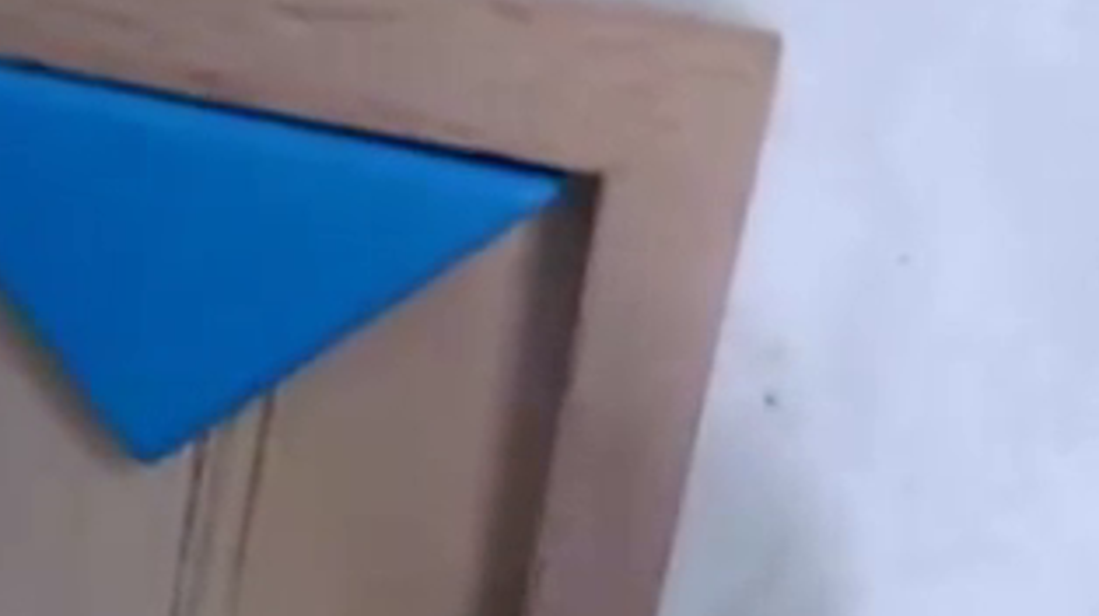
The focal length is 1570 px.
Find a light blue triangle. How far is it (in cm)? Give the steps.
Pixel: (183, 250)
Endpoints: (119, 440), (187, 104)
Span in pixels = sqrt((187 - 119)^2 + (440 - 104)^2) = 343 px
True span: about 2.4 cm
Depth = focal length * true span / span in pixels = 1570 * 2.4 / 343 = 11.0 cm
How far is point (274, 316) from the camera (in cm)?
10.5
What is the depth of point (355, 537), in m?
0.115
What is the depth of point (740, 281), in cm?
11.0
